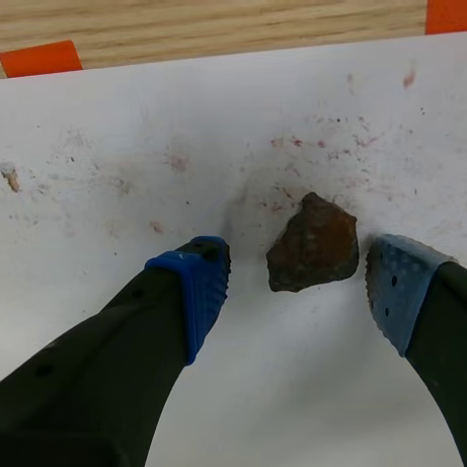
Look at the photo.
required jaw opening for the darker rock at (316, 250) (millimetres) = 23
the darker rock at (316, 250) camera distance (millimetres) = 103
